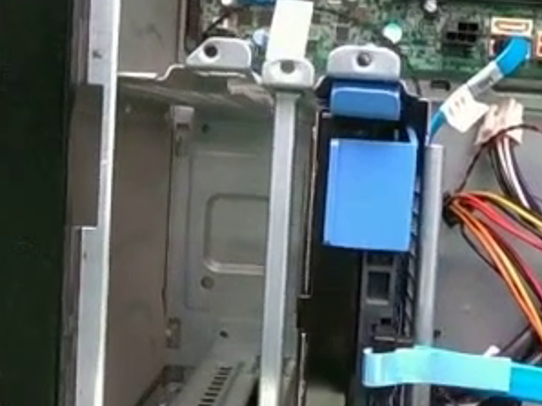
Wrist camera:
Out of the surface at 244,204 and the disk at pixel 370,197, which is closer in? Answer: The disk at pixel 370,197.
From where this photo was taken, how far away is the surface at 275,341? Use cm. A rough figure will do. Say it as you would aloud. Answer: Eighteen centimetres.
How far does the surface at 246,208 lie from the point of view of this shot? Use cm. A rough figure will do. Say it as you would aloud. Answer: Thirty-four centimetres.
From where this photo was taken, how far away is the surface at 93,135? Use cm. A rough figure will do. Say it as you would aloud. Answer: Seventeen centimetres.
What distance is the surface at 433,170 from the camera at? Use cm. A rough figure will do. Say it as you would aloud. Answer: Eighteen centimetres.
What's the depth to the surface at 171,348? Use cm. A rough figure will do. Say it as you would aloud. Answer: Thirty-four centimetres.
